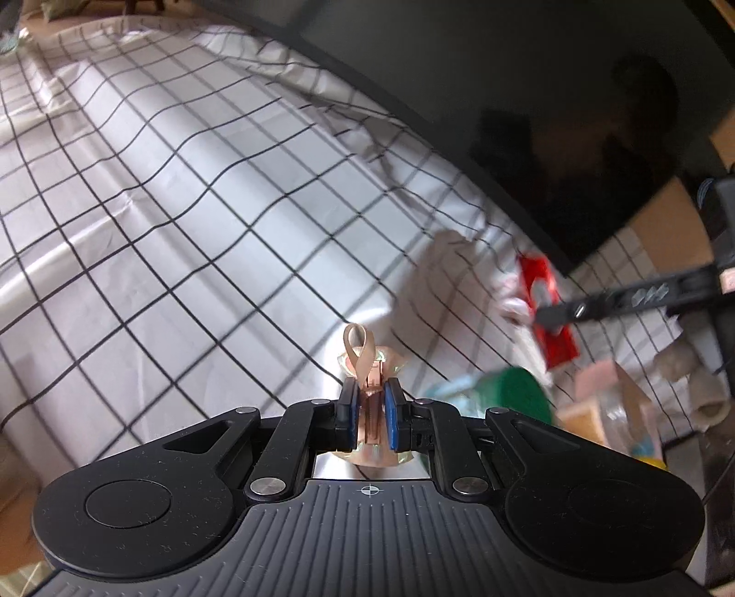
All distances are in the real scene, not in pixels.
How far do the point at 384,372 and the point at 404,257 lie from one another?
0.14 m

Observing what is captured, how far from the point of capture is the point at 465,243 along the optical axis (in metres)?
0.37

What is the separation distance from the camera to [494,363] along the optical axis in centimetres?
32.9

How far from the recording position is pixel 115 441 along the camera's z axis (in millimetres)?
129

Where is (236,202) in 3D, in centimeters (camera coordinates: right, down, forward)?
(-9.4, -7.3, 22.2)

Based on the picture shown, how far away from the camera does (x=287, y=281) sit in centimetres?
22.0

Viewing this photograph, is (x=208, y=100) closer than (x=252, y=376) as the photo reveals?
No

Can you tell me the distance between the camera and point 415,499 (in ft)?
0.19

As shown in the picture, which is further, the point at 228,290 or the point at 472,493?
the point at 228,290

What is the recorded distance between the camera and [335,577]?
39 mm

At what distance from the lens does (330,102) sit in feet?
1.13

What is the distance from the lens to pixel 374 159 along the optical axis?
36.1 cm

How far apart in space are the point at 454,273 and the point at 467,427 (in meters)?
0.28

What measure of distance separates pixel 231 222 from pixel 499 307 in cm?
28.8

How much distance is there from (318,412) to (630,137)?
1.243 ft

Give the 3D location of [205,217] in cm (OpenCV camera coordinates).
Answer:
(-11.5, -6.1, 21.4)

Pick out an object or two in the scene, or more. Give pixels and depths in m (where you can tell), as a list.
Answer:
- green round lid (519,395)
- small pinkish-gold packet (368,368): 0.134 m
- large black screen (551,115): 0.266 m
- checked cloth (184,207): 0.211 m

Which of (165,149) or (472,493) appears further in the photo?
(165,149)
